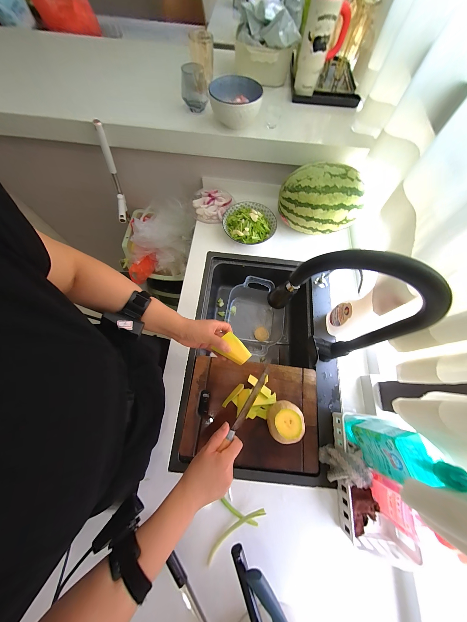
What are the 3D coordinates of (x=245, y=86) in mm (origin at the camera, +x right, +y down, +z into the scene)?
(38, -708, 620)

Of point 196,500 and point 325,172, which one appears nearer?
point 196,500

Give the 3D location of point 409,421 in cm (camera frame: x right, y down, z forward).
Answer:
(31.6, 19.9, 35.4)

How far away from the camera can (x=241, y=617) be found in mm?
414

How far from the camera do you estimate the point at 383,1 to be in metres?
0.622

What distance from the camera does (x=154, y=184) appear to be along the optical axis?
34.25 inches

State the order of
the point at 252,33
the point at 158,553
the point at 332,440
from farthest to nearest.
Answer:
the point at 252,33, the point at 332,440, the point at 158,553

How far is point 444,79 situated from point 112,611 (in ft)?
3.548

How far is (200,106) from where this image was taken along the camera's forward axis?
2.251 feet

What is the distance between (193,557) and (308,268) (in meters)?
0.664

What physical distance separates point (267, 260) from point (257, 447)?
0.599 meters

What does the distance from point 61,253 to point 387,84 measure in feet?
3.194

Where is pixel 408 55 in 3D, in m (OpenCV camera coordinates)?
(0.468, -0.683, 0.528)

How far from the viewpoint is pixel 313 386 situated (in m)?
0.581

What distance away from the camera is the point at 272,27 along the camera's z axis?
0.620 m

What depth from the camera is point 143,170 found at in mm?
818

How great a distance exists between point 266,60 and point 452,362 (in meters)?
1.024

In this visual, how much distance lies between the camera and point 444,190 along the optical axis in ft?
1.183

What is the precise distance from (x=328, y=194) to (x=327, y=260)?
448 mm

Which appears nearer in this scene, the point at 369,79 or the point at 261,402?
the point at 261,402

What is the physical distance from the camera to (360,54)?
2.442 ft

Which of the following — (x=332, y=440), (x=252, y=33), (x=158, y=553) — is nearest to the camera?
(x=158, y=553)

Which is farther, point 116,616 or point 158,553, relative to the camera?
point 158,553
